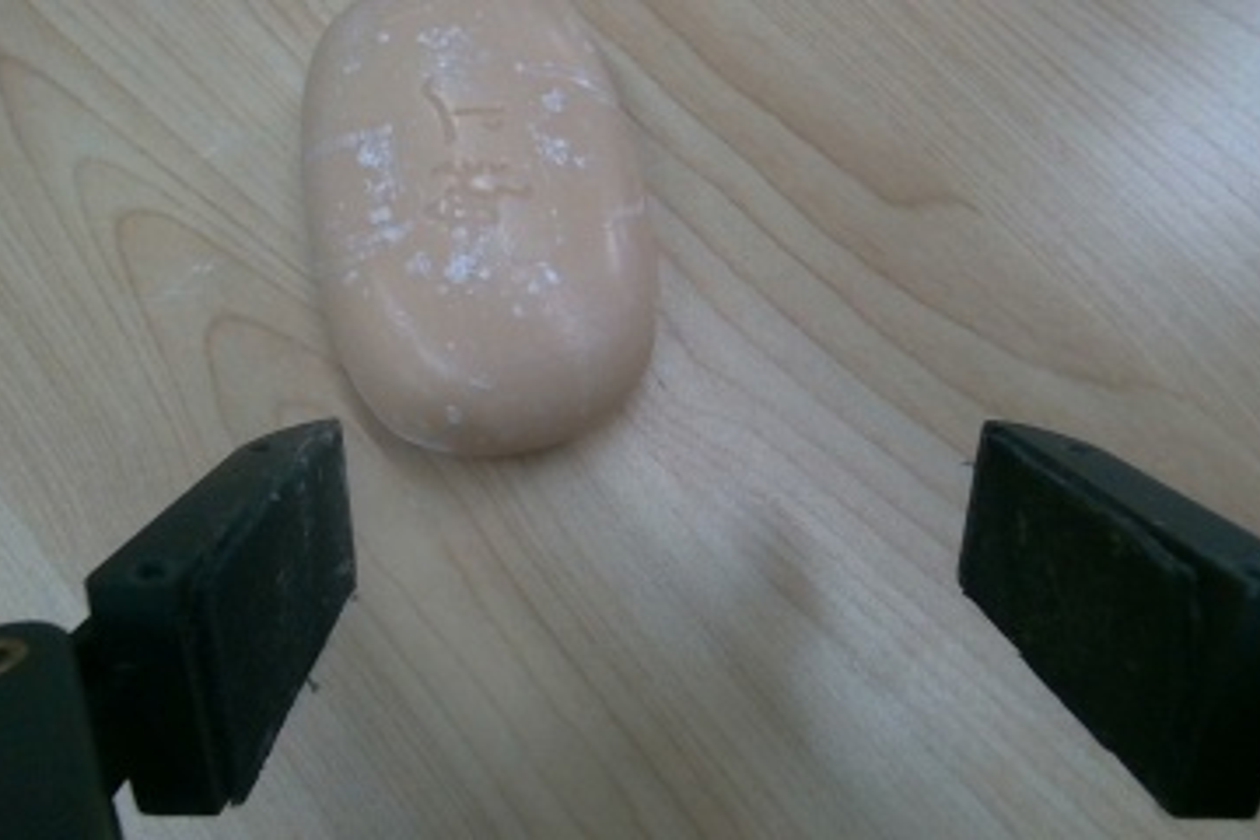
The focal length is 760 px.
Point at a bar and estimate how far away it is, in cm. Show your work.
Location: (477, 218)
Edges: (311, 245), (640, 198)
Apparent span = √((640 − 311)² + (245 − 198)²) = 332 px
True span ≈ 5.5 cm
Distance = focal length × true span / apparent span = 760 × 5.5 / 332 = 12.6 cm
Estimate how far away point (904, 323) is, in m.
0.147
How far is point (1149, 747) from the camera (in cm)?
6.8
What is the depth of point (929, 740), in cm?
12.7
